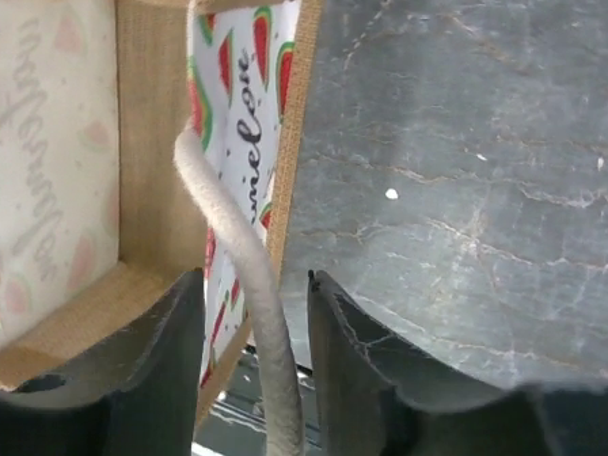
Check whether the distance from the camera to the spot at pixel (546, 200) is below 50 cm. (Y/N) Y
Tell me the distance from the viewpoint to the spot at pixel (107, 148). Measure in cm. Maybe 35.0 cm.
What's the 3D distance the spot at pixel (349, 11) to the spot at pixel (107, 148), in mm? Approximately 179 mm.
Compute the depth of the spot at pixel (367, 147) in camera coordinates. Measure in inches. The camera is 12.7 in from the spot at pixel (367, 147).
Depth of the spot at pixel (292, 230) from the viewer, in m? Its depth is about 0.357 m.
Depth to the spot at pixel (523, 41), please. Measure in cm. Its depth is about 28.2 cm.
